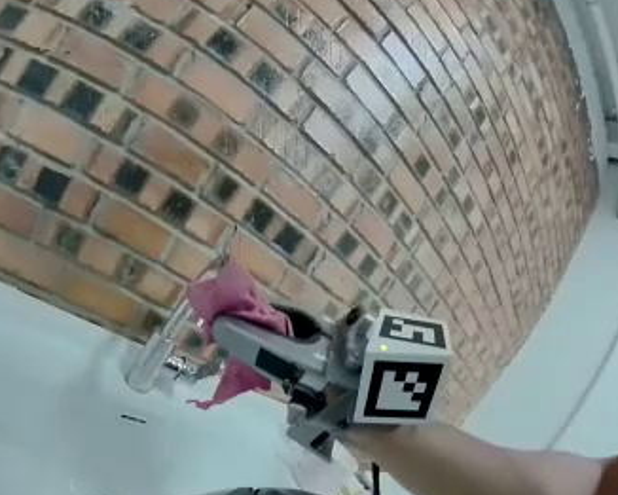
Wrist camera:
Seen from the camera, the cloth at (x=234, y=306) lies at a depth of 0.230 meters.
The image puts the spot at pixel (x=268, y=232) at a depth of 0.497 meters.
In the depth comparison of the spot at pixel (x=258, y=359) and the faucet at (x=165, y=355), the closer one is the spot at pixel (x=258, y=359).
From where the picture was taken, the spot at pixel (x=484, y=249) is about 0.819 meters away.
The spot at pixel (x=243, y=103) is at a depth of 0.438 meters.
